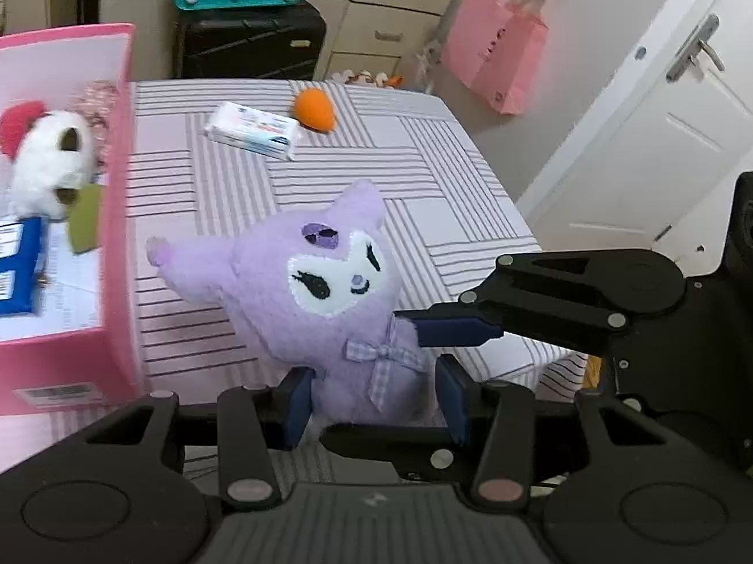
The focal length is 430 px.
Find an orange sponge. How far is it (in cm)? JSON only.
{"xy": [312, 109], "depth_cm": 41.6}
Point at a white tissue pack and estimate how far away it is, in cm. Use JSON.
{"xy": [245, 127], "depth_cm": 37.4}
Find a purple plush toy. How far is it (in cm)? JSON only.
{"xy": [309, 284], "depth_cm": 14.4}
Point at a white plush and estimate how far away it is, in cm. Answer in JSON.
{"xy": [54, 161], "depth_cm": 23.3}
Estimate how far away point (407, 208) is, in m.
0.419
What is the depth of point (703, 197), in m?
1.346
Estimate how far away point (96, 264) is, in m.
0.267
